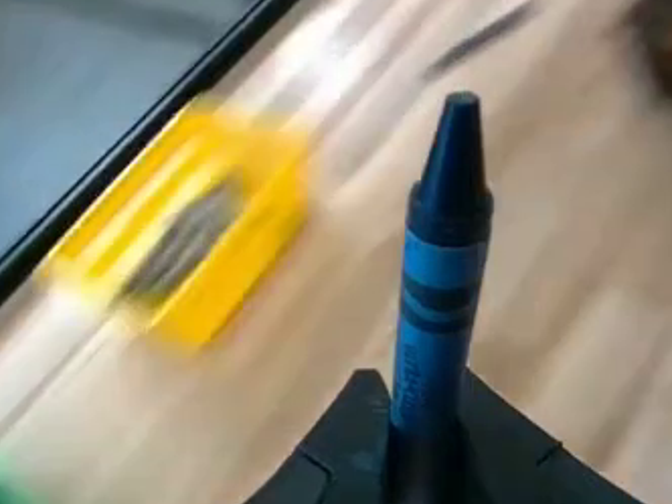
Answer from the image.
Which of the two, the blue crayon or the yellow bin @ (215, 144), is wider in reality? yellow bin
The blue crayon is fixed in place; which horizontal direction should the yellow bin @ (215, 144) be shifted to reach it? right
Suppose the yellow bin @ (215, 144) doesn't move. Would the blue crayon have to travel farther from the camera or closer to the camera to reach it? farther
